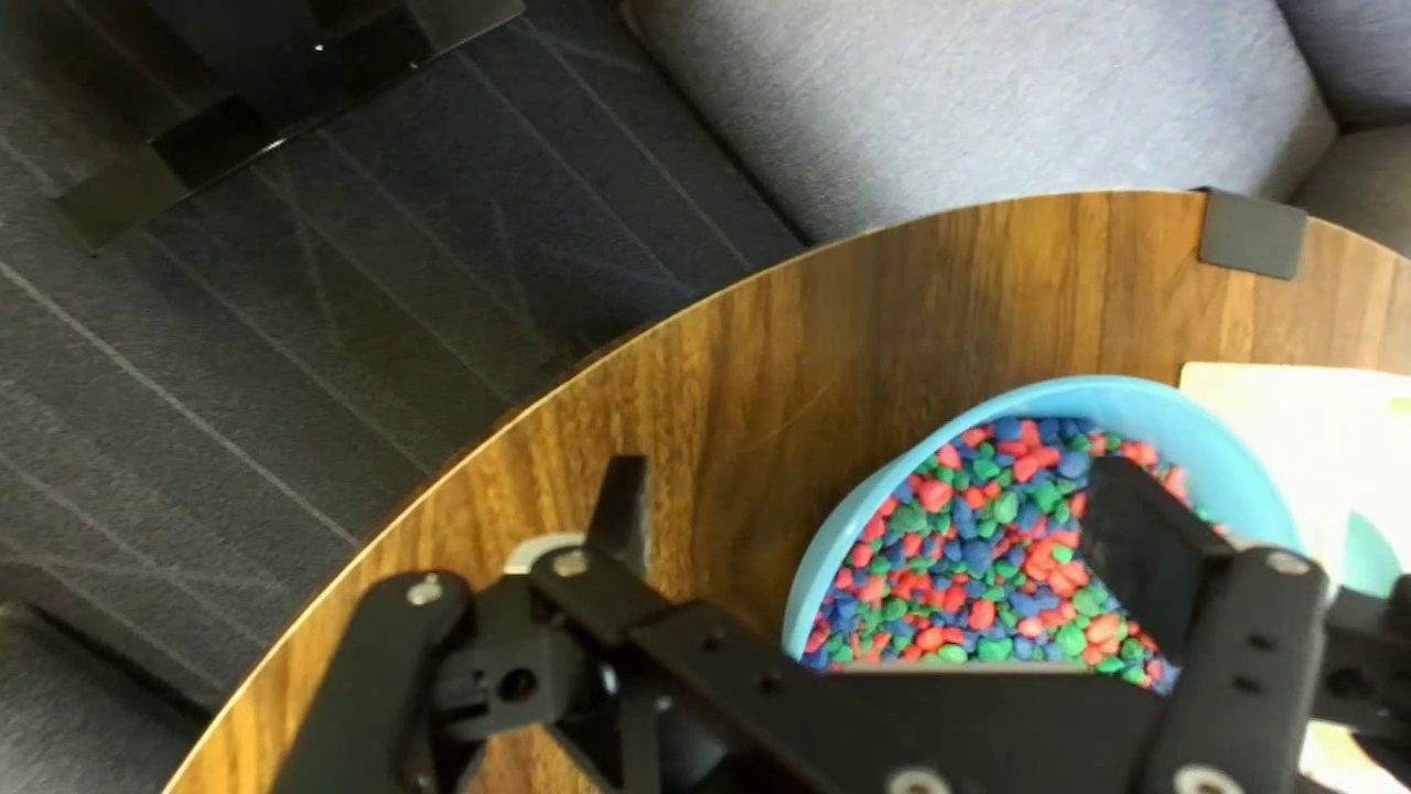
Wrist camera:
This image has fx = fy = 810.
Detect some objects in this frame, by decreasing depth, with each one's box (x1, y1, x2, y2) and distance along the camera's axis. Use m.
1. gray sofa: [632, 0, 1411, 253], 0.962 m
2. gray sofa: [0, 604, 202, 794], 0.881 m
3. black glossy stand: [56, 0, 524, 250], 0.880 m
4. white paper sheet: [1180, 363, 1411, 581], 0.317 m
5. light blue bowl: [783, 376, 1304, 658], 0.233 m

